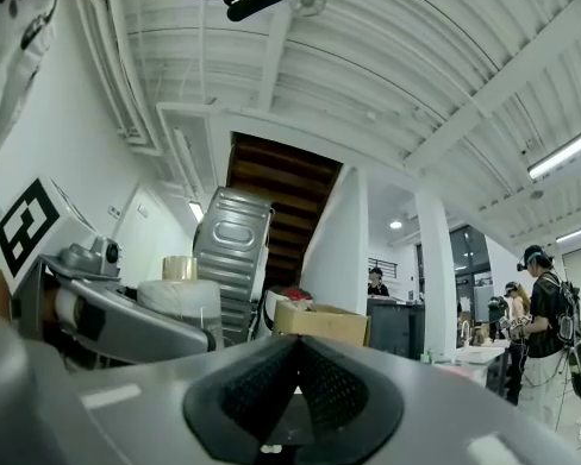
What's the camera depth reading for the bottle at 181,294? 11 cm
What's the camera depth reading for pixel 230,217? 136 cm
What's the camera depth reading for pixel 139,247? 238 cm
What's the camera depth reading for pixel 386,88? 122 cm
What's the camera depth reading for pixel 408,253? 706 cm
